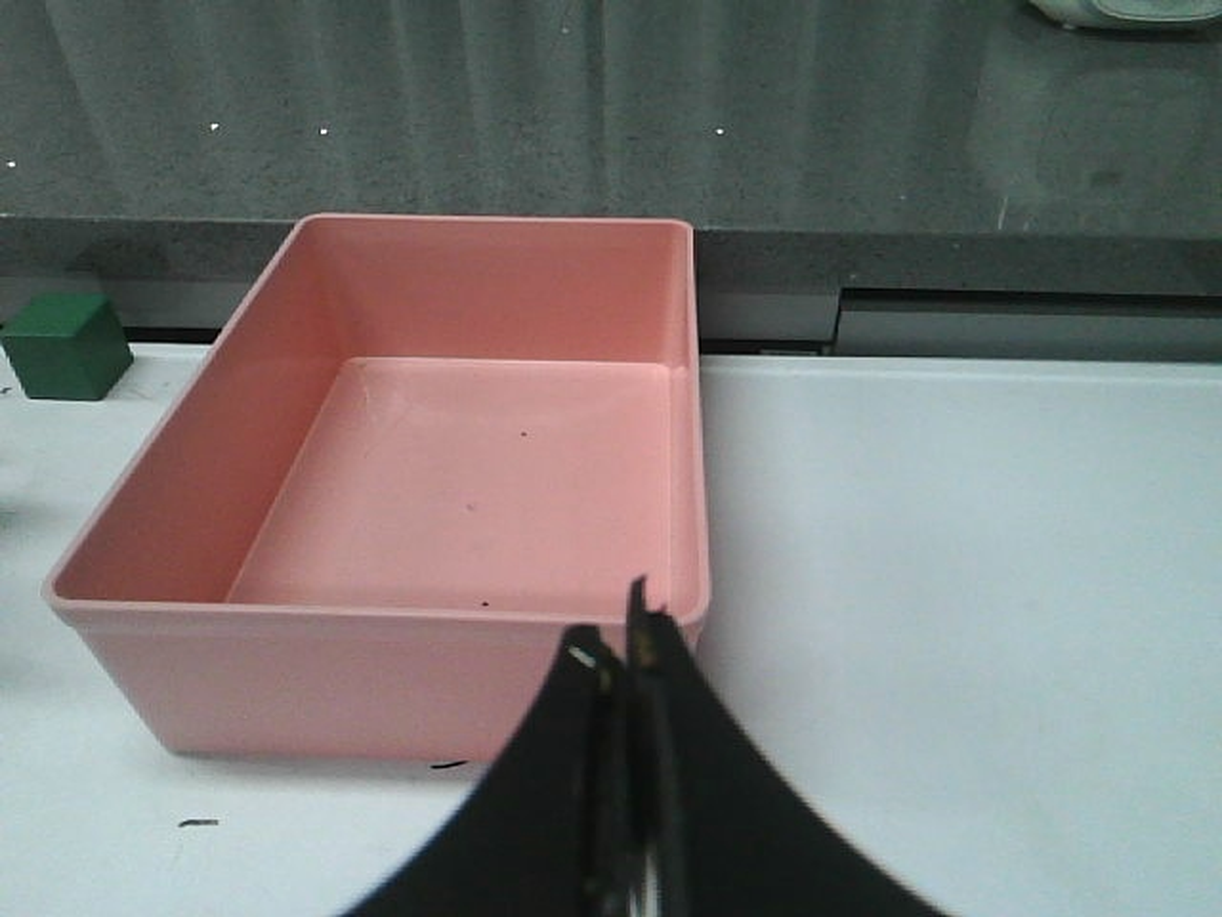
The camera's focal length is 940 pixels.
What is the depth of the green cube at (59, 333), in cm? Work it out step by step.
Actual size: about 7.7 cm
Endpoints: (40, 294), (93, 400)
Size in pixels = sqrt((93 - 40)^2 + (400 - 294)^2) = 119 px
Distance from the camera = focal length * actual size / size in pixels = 940 * 7.7 / 119 = 60.8 cm
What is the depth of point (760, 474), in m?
0.543
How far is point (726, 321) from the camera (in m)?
0.640
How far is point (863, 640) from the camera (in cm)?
44.8
